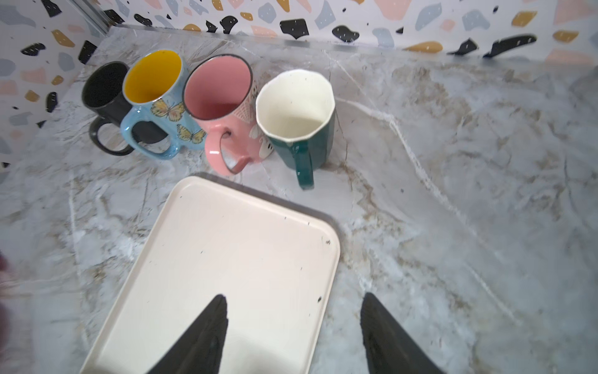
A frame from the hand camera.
If the gripper heads right from where it is now, is it moving away from the butterfly mug at x=156, y=77? Write 1 for yes and 0 for no.
1
Relative position in the image: is the pink mug at x=221, y=88 right or left of the black mug at x=102, y=96?
right
Hey, if I want the gripper to line up with the black mug at x=102, y=96, should it head down or up in the picture?
up
